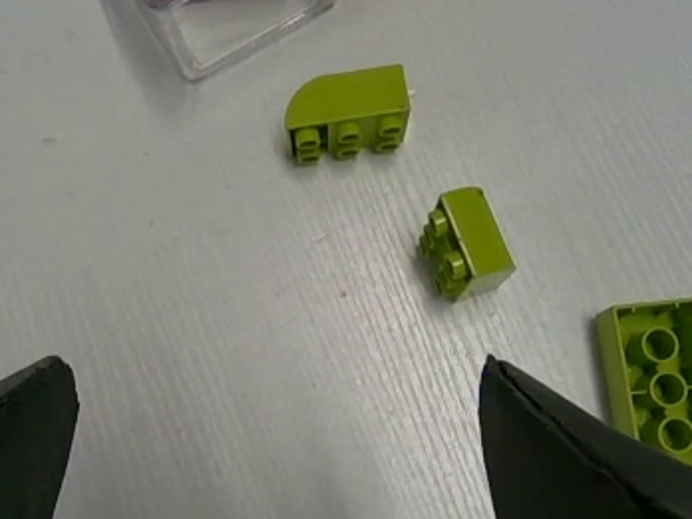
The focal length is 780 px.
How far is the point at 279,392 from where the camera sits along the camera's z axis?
11.67 inches

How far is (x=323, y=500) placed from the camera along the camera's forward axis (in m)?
0.29

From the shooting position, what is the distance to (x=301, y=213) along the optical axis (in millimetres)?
315

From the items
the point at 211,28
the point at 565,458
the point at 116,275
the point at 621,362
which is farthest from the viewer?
the point at 211,28

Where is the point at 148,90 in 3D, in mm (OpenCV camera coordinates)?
(-83, -71, 327)

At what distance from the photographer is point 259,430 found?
29.3 cm

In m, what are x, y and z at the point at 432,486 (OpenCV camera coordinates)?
(0.032, 0.085, 0.289)

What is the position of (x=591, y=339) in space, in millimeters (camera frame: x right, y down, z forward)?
(95, 31, 304)

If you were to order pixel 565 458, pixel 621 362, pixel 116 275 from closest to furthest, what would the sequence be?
1. pixel 565 458
2. pixel 621 362
3. pixel 116 275

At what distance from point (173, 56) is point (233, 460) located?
0.540 feet

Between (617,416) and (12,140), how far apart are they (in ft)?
0.86

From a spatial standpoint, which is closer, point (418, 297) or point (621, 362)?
point (621, 362)

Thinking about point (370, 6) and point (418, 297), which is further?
point (370, 6)

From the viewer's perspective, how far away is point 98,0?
13.27 inches

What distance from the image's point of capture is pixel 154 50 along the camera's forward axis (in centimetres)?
33.2

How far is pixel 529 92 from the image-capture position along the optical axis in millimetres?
330

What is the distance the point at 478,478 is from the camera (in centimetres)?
29.0

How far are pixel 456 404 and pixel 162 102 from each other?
172 mm

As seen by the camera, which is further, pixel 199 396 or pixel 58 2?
pixel 58 2

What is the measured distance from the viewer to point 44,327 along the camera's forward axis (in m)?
0.30

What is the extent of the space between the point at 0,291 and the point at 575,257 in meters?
0.23
